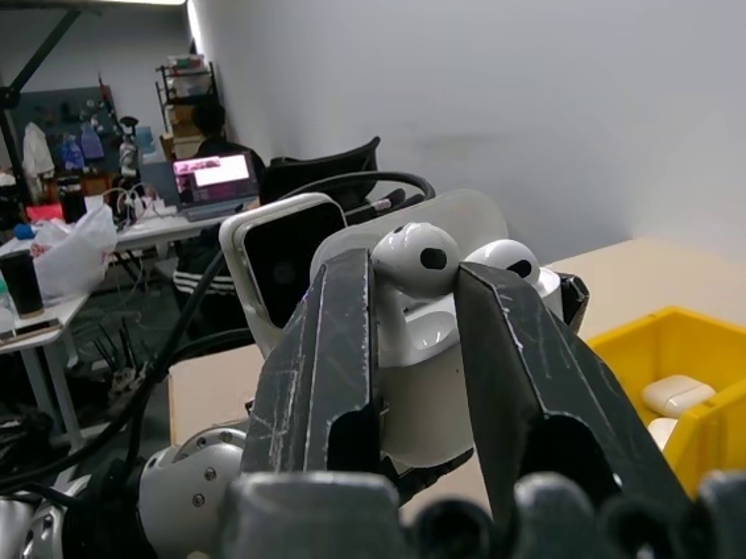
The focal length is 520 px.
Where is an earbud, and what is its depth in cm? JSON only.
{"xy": [508, 255], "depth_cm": 12.3}
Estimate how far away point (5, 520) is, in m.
0.25
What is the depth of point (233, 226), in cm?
19.3
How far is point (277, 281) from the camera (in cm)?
19.5
